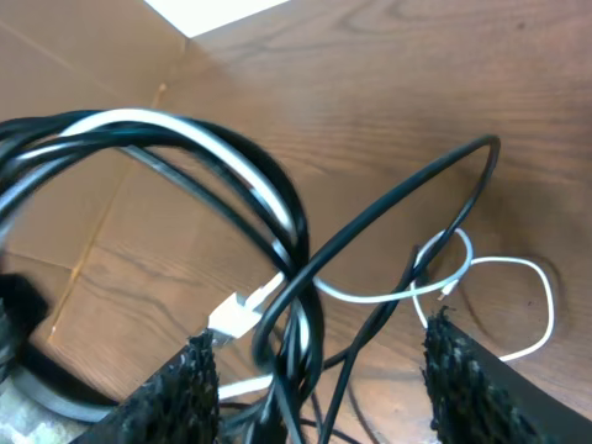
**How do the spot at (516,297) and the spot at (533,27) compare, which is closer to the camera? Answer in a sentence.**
It's the spot at (516,297).

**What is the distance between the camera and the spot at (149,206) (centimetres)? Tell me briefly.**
76.8cm from the camera.

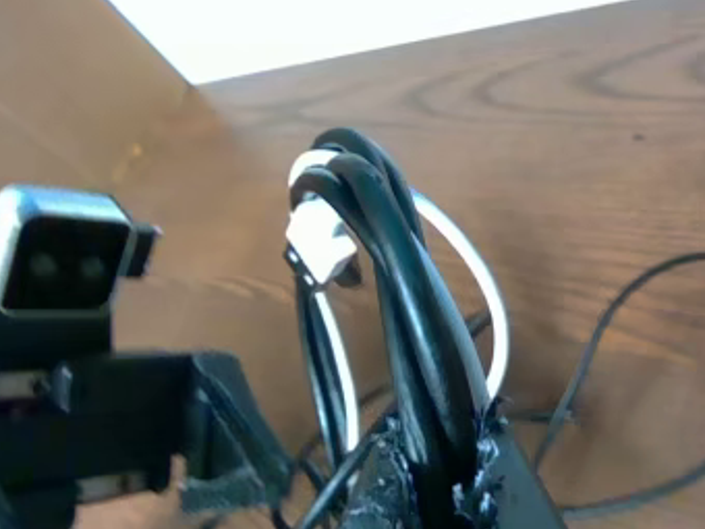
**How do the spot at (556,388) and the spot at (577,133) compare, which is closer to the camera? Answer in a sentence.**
It's the spot at (556,388).

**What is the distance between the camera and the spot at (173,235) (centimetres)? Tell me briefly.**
82.3cm from the camera.

